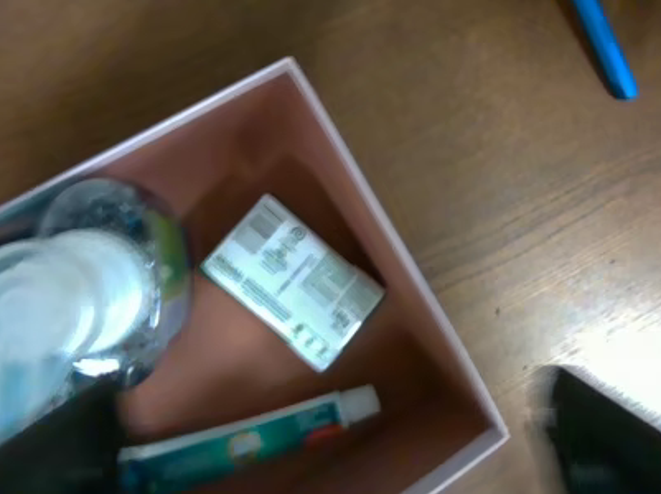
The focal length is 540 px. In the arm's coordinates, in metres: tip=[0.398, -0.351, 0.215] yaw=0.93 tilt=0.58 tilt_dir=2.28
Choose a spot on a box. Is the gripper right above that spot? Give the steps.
Box: at (249, 144)
Where the gripper would land: (286, 308)
Error right in the picture ≈ -0.022 m
Error up in the picture ≈ 0.092 m
Picture right, in the arm's axes = (cos(yaw), sin(yaw)) = (cos(0.93), sin(0.93)) = (0.598, 0.802)
Picture up, in the arm's axes = (-sin(yaw), cos(yaw)) = (-0.802, 0.598)
Move = error right × picture right + error up × picture up = -0.022 × (0.598, 0.802) + 0.092 × (-0.802, 0.598) = (-0.087, 0.037) m
New position = tip + move = (0.398, -0.351) + (-0.087, 0.037) = (0.311, -0.314) m
Length of the move = √((-0.087)² + 0.037²) = 0.095 m
Lined up (within 0.02 m)? 0.095 ≥ 0.02, so no
